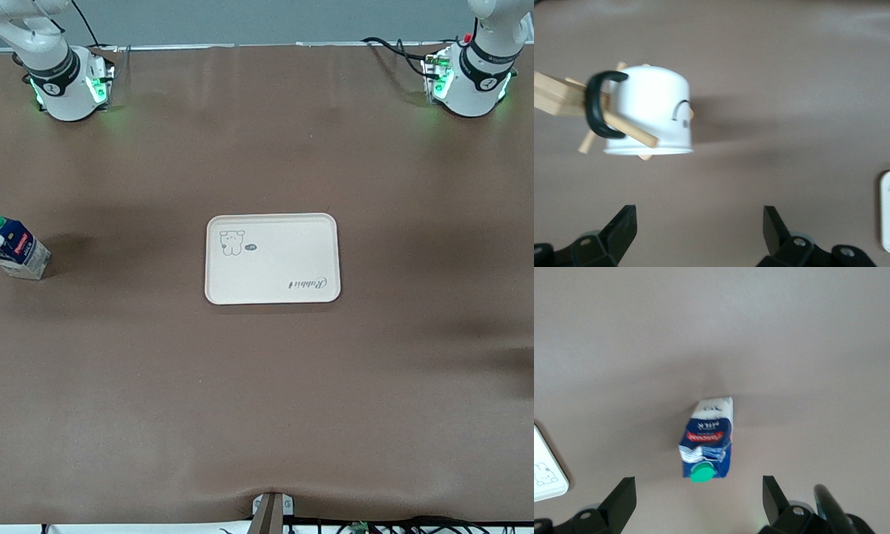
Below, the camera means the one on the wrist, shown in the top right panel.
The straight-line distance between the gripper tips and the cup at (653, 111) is 11.3 cm.
